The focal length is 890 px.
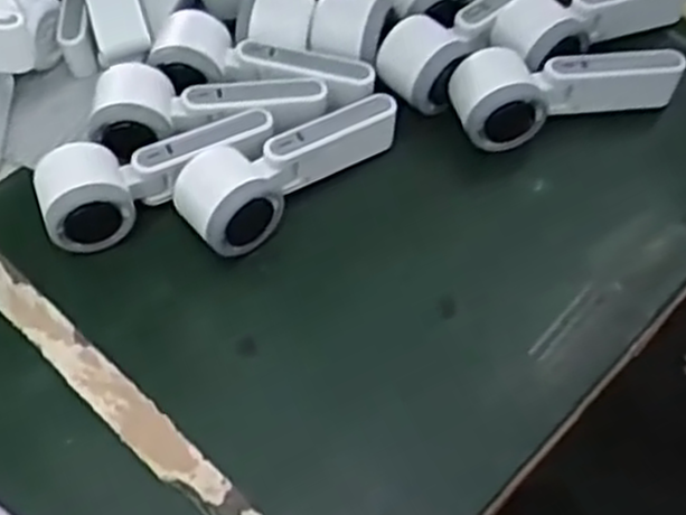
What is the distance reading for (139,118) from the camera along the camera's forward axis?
24.34 inches

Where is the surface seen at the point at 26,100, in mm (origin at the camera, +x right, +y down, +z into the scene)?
(-246, -122, 683)

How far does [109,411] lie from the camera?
54.2 centimetres

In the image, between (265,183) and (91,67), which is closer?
(265,183)

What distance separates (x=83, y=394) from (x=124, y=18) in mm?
290

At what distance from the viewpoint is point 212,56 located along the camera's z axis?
25.82 inches

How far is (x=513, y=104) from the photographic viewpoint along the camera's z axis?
2.045ft

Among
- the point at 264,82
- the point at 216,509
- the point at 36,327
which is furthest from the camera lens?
the point at 264,82

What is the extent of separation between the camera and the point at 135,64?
63.6cm

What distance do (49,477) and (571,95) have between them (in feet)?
1.41

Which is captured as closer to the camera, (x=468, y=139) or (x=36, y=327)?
(x=36, y=327)

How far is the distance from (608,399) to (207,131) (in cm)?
84.2

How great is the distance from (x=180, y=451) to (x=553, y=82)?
361 mm

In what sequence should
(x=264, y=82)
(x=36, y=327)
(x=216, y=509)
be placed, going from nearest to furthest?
(x=216, y=509) < (x=36, y=327) < (x=264, y=82)

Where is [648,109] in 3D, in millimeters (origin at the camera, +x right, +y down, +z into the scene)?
(226, -110, 667)

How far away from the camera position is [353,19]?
0.66 metres

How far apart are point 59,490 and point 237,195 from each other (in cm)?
20.7

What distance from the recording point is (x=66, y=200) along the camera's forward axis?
57.2 cm

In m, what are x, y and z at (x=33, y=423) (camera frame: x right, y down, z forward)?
(-0.187, 0.100, 0.534)

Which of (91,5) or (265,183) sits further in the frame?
(91,5)

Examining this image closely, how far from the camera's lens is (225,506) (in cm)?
51.1

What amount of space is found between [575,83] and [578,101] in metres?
0.01

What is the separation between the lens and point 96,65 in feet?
2.25
